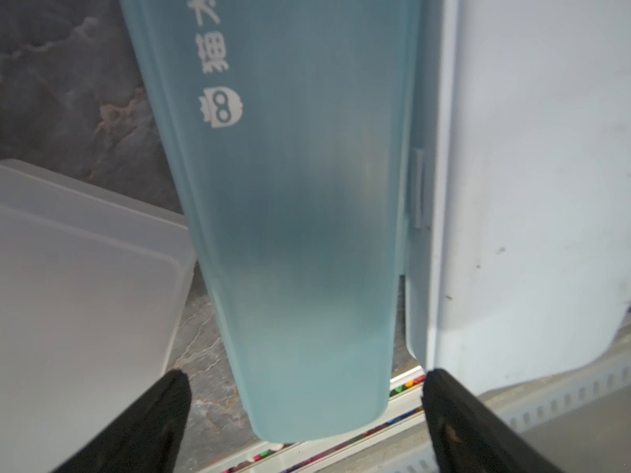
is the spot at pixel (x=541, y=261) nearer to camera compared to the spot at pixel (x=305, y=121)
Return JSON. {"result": false}
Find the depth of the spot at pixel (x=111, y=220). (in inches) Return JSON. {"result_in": 3.7}
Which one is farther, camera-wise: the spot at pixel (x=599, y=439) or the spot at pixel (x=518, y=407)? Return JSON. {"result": "spot at pixel (x=599, y=439)"}
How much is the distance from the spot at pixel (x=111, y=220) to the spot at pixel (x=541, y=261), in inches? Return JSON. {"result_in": 6.4}
